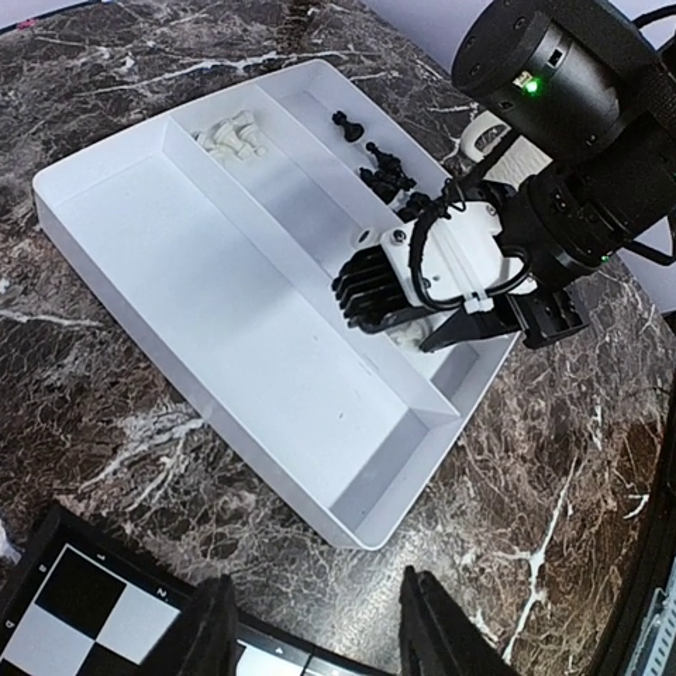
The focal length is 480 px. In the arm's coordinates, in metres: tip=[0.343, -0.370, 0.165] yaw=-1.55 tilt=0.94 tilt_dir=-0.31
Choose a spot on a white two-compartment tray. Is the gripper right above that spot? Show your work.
White two-compartment tray: pixel (214, 259)
Going straight down, the gripper lands at: (196, 573)
Gap right in the image ≈ -0.001 m
Gap up in the image ≈ 0.177 m
Image right, in the arm's axes = (cos(yaw), sin(yaw)) = (cos(-1.55), sin(-1.55)) = (0.021, -1.000)
Image up, in the arm's axes = (-sin(yaw), cos(yaw)) = (1.000, 0.021)
Move = gap right × image right + gap up × image up = -0.001 × (0.021, -1.000) + 0.177 × (1.000, 0.021) = (0.177, 0.005) m
New position = tip + move = (0.343, -0.370) + (0.177, 0.005) = (0.520, -0.365) m
Distance to move = √(0.177² + 0.005²) = 0.177 m
Lined up (within 0.02 m)? 0.177 ≥ 0.02, so no
